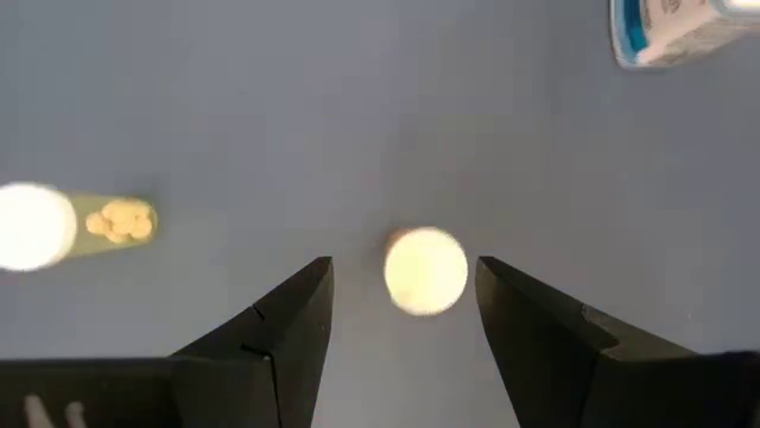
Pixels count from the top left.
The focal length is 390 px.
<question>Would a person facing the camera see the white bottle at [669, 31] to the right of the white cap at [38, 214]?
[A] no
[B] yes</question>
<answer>[A]</answer>
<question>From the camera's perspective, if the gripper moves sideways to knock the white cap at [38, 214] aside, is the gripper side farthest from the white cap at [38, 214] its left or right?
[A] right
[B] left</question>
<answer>[A]</answer>
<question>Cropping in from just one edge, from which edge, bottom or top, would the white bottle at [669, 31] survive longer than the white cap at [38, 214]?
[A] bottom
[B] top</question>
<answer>[A]</answer>
